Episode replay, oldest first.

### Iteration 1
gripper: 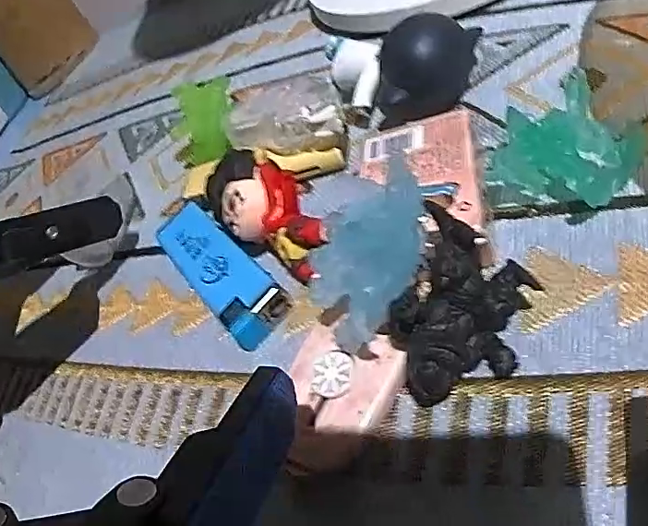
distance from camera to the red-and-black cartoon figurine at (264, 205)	197 millimetres
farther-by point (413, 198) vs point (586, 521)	31 millimetres
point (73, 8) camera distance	505 millimetres
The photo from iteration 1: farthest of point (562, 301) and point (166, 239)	Point (166, 239)

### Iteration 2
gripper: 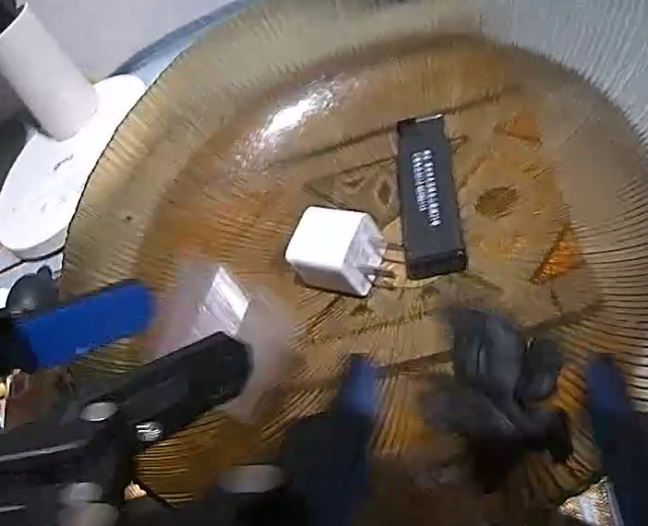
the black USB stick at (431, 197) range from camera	233 millimetres
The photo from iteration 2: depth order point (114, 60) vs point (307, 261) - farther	Point (114, 60)
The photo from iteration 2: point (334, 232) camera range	225 millimetres
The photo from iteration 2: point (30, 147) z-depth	419 millimetres
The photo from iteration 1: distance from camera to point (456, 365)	139 millimetres
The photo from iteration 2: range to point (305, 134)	294 millimetres
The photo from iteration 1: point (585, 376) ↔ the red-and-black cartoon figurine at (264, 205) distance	119 millimetres
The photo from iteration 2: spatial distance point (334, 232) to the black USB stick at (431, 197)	44 millimetres
